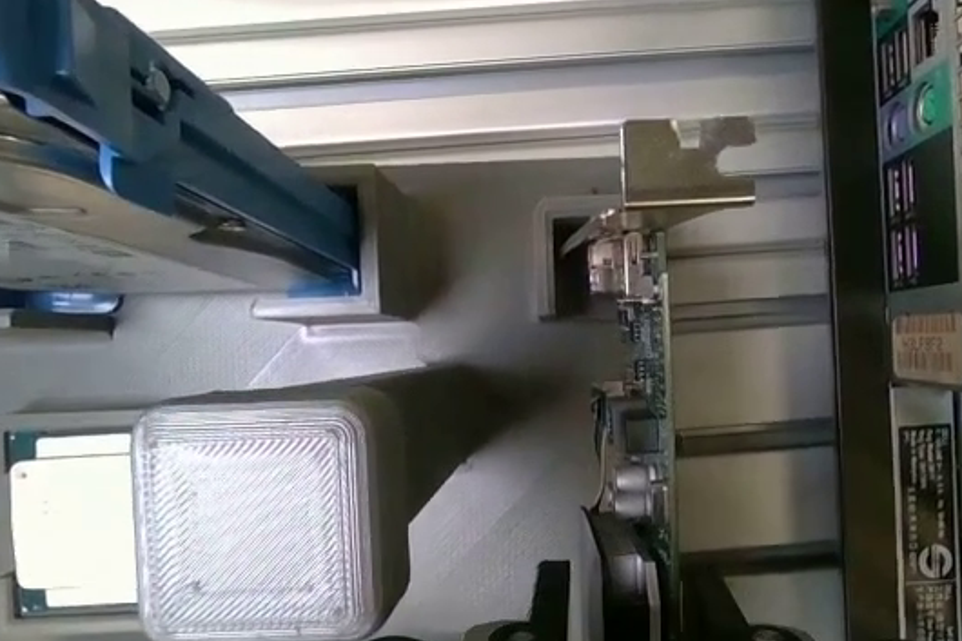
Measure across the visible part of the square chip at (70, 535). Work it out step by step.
True span ≈ 5.2 cm
Edges: (68, 434), (73, 610)
Span in the image = √((73 − 68)² + (610 − 434)²) = 176 px
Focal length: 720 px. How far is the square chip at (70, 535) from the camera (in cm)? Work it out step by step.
Distance = focal length × true span / span in the image = 720 × 5.2 / 176 = 21.3 cm
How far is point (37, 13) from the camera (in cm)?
7.1
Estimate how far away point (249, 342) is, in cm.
21.7
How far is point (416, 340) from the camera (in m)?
0.217
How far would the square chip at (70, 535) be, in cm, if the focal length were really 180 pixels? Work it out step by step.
Distance = focal length × true span / span in the image = 180 × 5.2 / 176 = 5.3 cm
